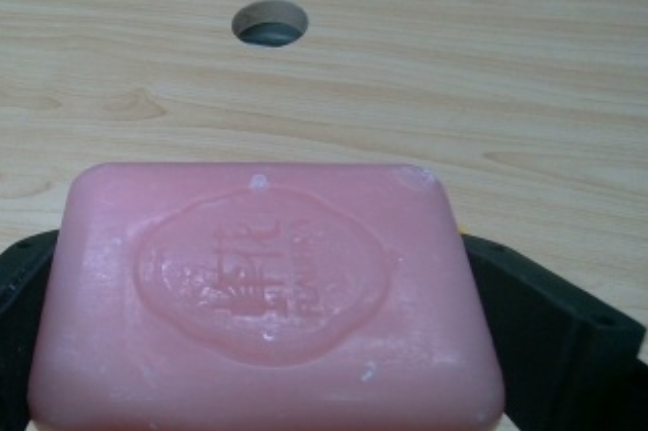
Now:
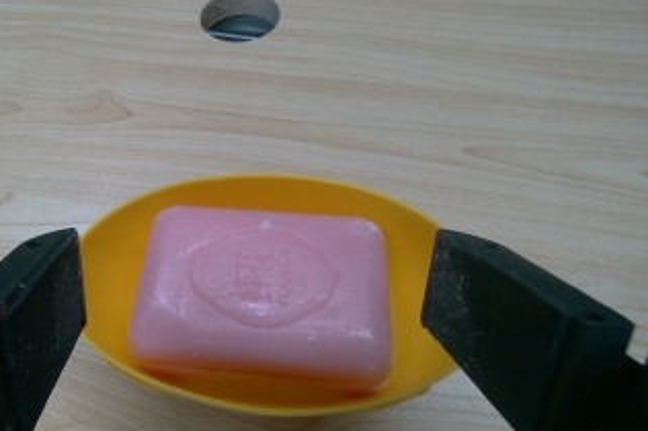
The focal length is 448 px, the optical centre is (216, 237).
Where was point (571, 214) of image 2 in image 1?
[586, 218]
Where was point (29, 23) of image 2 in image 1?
[69, 25]
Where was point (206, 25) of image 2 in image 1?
[236, 31]
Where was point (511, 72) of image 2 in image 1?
[531, 83]
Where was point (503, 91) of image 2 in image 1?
[523, 100]
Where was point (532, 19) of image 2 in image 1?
[553, 32]
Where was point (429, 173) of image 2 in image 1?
[449, 175]
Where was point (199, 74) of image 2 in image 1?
[230, 77]
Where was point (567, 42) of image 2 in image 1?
[587, 55]
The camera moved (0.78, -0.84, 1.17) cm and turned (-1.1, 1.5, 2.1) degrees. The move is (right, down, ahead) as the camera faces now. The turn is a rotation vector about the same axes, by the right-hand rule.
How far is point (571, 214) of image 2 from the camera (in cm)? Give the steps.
Same point in image 1: (586, 218)
Lens distortion: small
With the camera's turn undone = (586, 218) rotated by (1.1, -1.5, -2.1) degrees = (566, 197)
Disparity in y = 197 - 214 = -17 px
Pixels from centre = 197 - 237 = -40 px
Depth = (focal length * move down - pixels from centre * move ahead) / disparity = (448 * (-0.84) - (-40) * 1.17) / (-17) = (-376.32 - (-46.8)) / (-17) = -329.52 / (-17) = 19.4 cm
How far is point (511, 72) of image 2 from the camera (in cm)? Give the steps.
Same point in image 1: (531, 83)
Lens distortion: small
With the camera's turn undone = (531, 83) rotated by (1.1, -1.5, -2.1) degrees = (510, 65)
Disparity in y = 65 - 72 = -7 px, too small to triangulate
Depth ~ 23.6 cm
